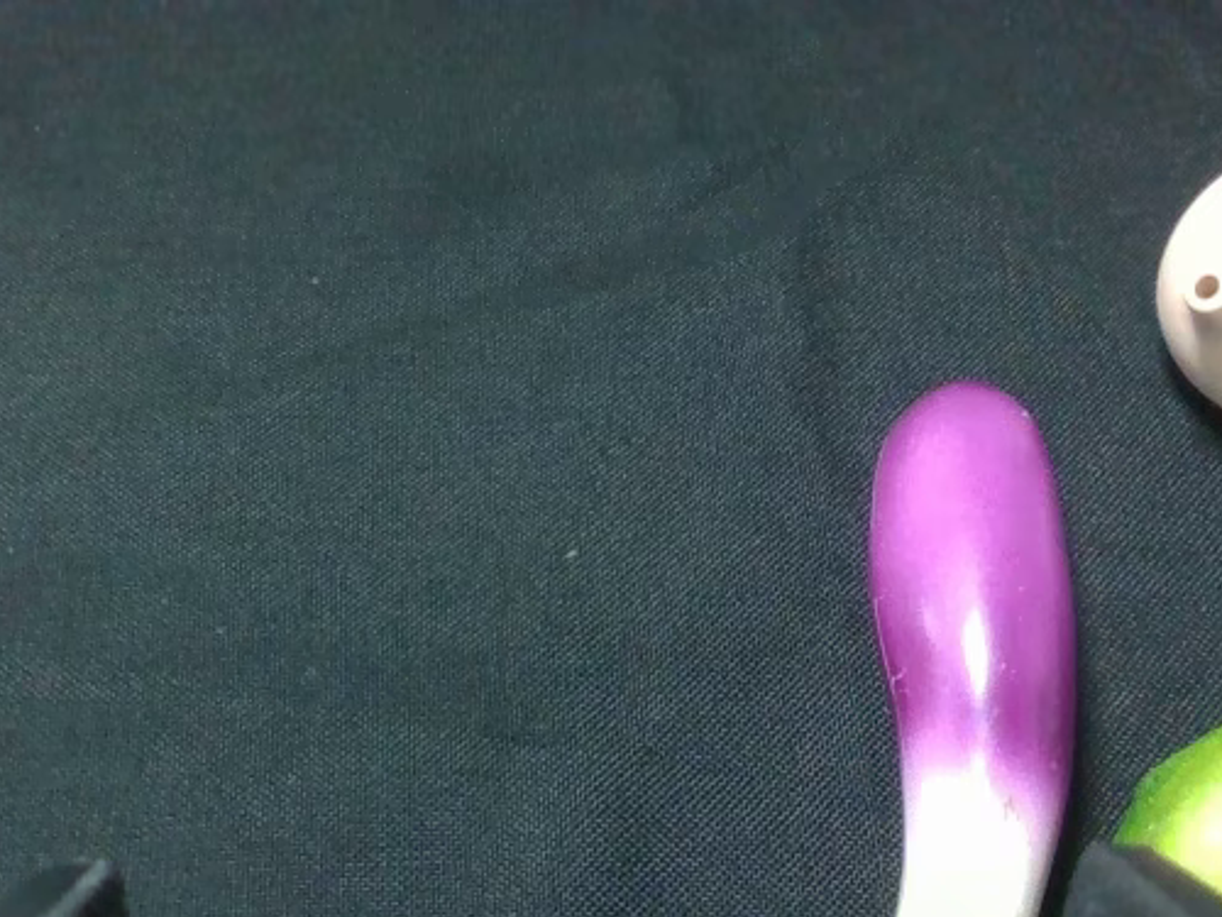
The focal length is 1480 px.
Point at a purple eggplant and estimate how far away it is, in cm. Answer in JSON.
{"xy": [966, 551], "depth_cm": 37.3}
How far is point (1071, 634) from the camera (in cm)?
37.6
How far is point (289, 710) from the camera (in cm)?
39.8
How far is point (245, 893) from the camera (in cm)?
37.2
